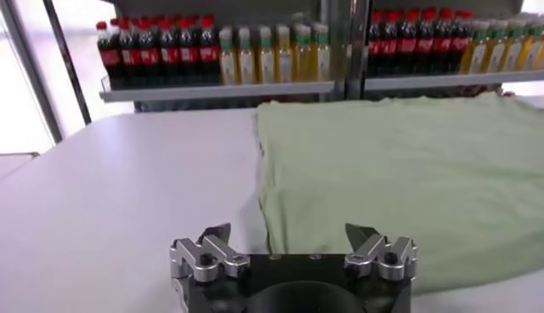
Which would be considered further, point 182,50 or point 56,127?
point 56,127

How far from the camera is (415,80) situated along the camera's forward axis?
110.5 centimetres

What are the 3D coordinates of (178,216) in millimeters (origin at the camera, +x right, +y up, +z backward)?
(-97, -57, -290)

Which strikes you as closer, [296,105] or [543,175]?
[543,175]

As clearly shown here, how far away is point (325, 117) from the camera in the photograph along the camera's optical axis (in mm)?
528

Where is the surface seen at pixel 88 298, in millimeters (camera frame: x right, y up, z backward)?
(-138, -103, -209)

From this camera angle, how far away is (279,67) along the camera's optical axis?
42.27 inches

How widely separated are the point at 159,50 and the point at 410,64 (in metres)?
0.973

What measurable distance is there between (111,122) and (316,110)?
39.9 cm

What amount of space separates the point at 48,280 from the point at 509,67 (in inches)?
60.89

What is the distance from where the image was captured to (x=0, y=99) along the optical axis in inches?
66.76

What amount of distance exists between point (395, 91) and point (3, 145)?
7.965ft

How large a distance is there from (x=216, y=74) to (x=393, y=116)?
2.466 feet

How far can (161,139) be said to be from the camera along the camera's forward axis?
460 millimetres

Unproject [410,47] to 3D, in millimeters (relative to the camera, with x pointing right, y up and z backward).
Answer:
(538, 440, -1078)

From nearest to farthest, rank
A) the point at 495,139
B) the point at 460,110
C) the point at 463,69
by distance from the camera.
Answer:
the point at 495,139 → the point at 460,110 → the point at 463,69

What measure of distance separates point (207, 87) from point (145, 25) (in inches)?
12.23

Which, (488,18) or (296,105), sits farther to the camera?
(488,18)

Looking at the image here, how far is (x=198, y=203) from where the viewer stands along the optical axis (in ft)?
1.012

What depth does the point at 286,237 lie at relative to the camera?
26.3 centimetres

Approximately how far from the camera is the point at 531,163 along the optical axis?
367 mm

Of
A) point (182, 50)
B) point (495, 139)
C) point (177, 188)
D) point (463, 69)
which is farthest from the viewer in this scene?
point (463, 69)

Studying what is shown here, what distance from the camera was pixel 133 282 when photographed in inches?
8.67
